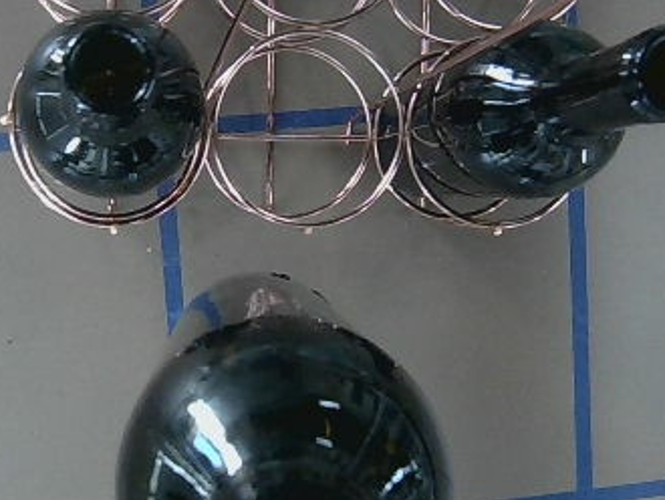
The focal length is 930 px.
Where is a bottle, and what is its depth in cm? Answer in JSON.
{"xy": [109, 97], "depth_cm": 25.9}
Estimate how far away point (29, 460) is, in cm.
52.6
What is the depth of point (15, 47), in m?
0.502
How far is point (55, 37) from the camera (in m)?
0.354
